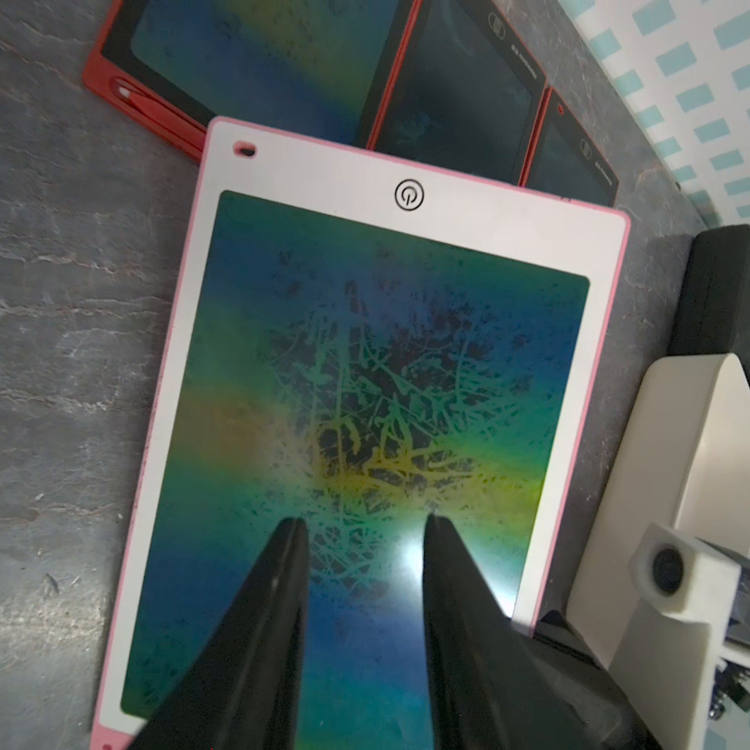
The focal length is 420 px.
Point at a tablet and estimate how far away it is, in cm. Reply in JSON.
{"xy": [392, 300], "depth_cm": 18.3}
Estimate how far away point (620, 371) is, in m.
0.51
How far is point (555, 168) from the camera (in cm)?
44.1
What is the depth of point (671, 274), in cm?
59.0
